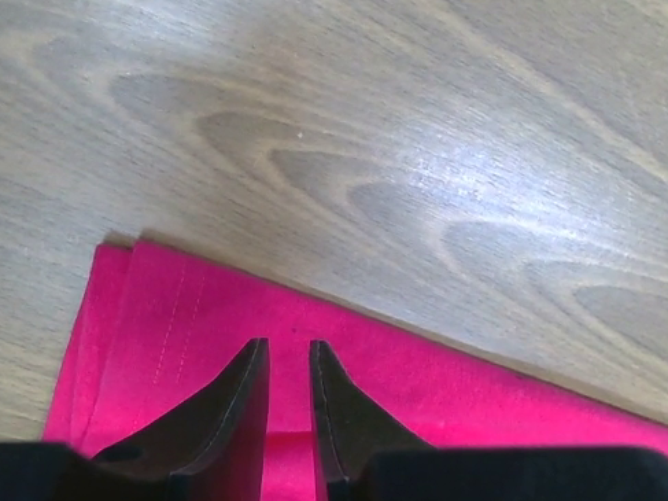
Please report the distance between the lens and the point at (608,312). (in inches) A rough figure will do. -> 8 in
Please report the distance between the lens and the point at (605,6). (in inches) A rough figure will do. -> 7 in
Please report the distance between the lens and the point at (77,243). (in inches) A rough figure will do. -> 6 in
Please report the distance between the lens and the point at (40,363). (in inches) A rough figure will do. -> 7 in
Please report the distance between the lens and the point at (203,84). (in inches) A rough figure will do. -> 6 in
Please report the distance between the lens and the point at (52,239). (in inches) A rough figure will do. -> 6 in
